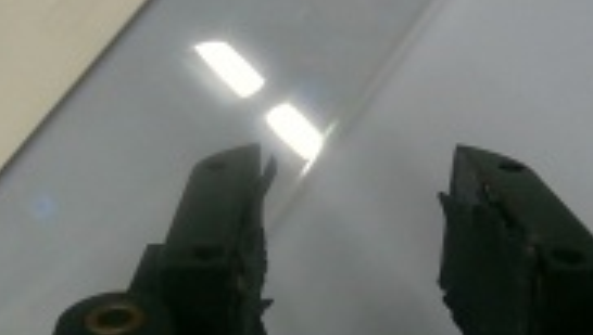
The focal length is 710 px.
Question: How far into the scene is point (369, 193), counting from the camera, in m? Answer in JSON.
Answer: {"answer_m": 0.160}

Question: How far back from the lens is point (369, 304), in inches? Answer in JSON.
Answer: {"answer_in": 5.8}

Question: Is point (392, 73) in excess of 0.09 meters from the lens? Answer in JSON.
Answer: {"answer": true}

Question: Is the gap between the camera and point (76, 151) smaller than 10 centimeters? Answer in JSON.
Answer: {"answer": false}

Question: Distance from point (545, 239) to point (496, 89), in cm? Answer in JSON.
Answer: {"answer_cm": 10.4}

